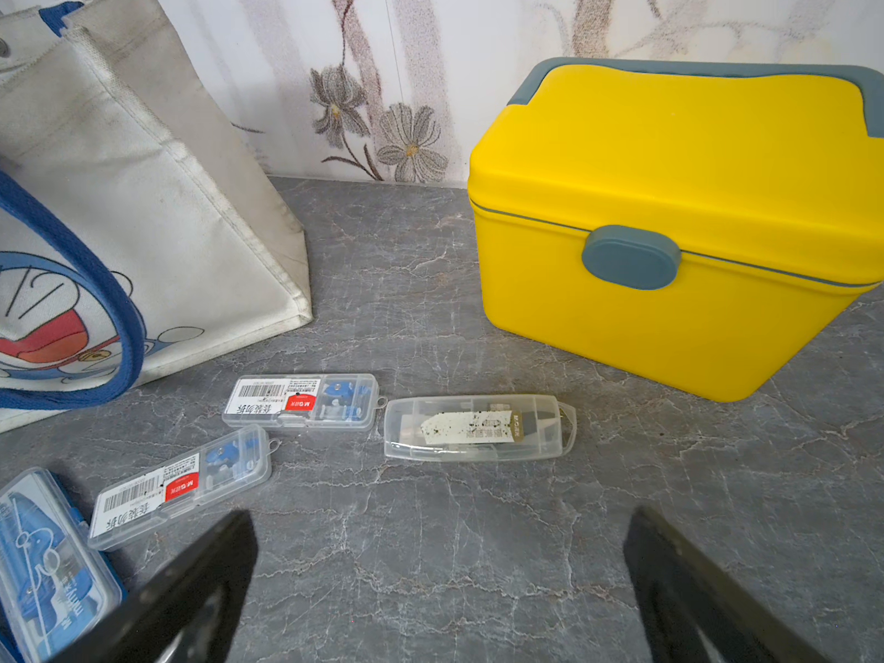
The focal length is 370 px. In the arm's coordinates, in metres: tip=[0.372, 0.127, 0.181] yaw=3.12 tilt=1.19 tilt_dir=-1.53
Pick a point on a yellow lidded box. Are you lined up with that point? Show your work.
Yellow lidded box: pixel (687, 219)
Spot straight below the gripper: (478, 614)
Error right in the image ~ 0.118 m
Error up in the image ~ 0.130 m
Image right, in the arm's axes = (cos(yaw), sin(yaw)) = (cos(3.12), sin(3.12)) = (-1.000, 0.022)
Image up, in the arm's axes = (-sin(yaw), cos(yaw)) = (-0.022, -1.000)
Move = error right * image right + error up * image up = 0.118 * (-1.000, 0.022) + 0.130 * (-0.022, -1.000) = (-0.121, -0.127) m
New position = tip + move = (0.372, 0.127) + (-0.121, -0.127) = (0.251, 0.000) m
Distance to move = sqrt((-0.121)**2 + (-0.127)**2) = 0.175 m
Lined up (within 0.02 m)? 0.175 >= 0.02, so no
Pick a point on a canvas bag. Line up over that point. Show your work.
Canvas bag: pixel (153, 189)
Spot straight below the gripper: (478, 614)
Error right in the image ~ -0.190 m
Error up in the image ~ 0.197 m
Image right, in the arm's axes = (cos(yaw), sin(yaw)) = (cos(3.12), sin(3.12)) = (-1.000, 0.022)
Image up, in the arm's axes = (-sin(yaw), cos(yaw)) = (-0.022, -1.000)
Move = error right * image right + error up * image up = -0.190 * (-1.000, 0.022) + 0.197 * (-0.022, -1.000) = (0.186, -0.201) m
New position = tip + move = (0.372, 0.127) + (0.186, -0.201) = (0.558, -0.074) m
Distance to move = sqrt(0.186**2 + (-0.201)**2) = 0.274 m
Lined up before the move (within 0.02 m)? 0.274 >= 0.02, so no
